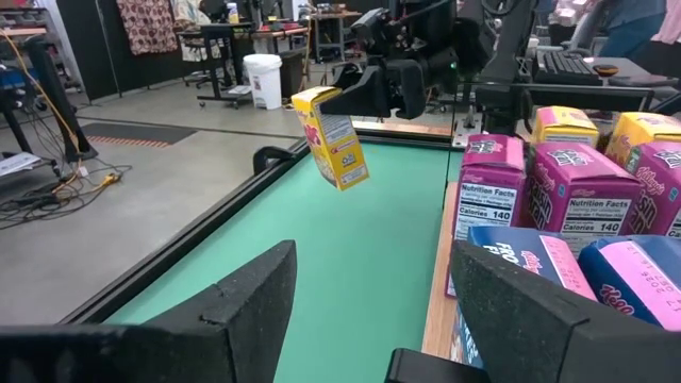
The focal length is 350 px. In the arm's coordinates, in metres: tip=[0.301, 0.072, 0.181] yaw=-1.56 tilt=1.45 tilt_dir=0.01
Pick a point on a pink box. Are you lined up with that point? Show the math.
Pink box: at (585, 190)
Where the gripper would land if lowered vertically: below the image
Gap right in the image: about 0.135 m
Gap up in the image: about 0.096 m
Image right, in the arm's axes = (cos(yaw), sin(yaw)) = (cos(-1.56), sin(-1.56)) = (0.011, -1.000)
Image up, in the arm's axes = (-sin(yaw), cos(yaw)) = (1.000, 0.011)
Move = gap right * image right + gap up * image up = 0.135 * (0.011, -1.000) + 0.096 * (1.000, 0.011) = (0.097, -0.134) m
Target = tip + move = (0.301, 0.072) + (0.097, -0.134) = (0.398, -0.062) m
Length of the move = sqrt(0.097^2 + (-0.134)^2) = 0.165 m
Lined up (within 0.02 m)? 0.165 >= 0.02, so no
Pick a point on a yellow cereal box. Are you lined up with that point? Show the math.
Yellow cereal box: at (564, 123)
Where the gripper would land if lowered vertically: below the image
Gap right in the image: about 0.175 m
Gap up in the image: about 0.194 m
Image right, in the arm's axes = (cos(yaw), sin(yaw)) = (cos(-1.56), sin(-1.56)) = (0.011, -1.000)
Image up, in the arm's axes = (-sin(yaw), cos(yaw)) = (1.000, 0.011)
Move = gap right * image right + gap up * image up = 0.175 * (0.011, -1.000) + 0.194 * (1.000, 0.011) = (0.196, -0.173) m
Target = tip + move = (0.301, 0.072) + (0.196, -0.173) = (0.497, -0.101) m
Length of the move = sqrt(0.196^2 + (-0.173)^2) = 0.261 m
Lined up (within 0.02 m)? 0.261 >= 0.02, so no
